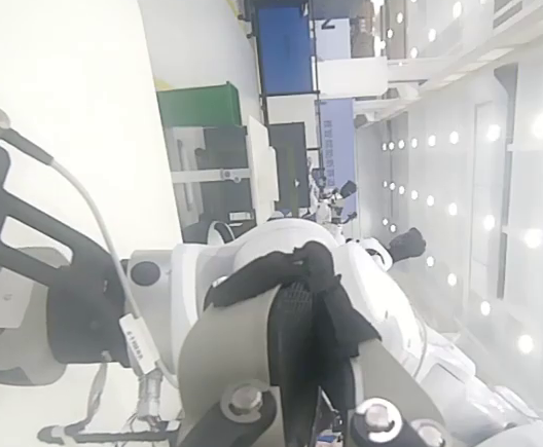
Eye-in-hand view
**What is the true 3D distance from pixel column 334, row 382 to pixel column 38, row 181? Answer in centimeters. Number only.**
38.0

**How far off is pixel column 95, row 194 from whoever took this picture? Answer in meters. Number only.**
0.514

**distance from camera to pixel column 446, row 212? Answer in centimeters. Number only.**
677.4

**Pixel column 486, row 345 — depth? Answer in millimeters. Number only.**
5955

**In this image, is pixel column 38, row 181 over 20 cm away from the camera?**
yes

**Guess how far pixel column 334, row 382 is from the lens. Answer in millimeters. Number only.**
113

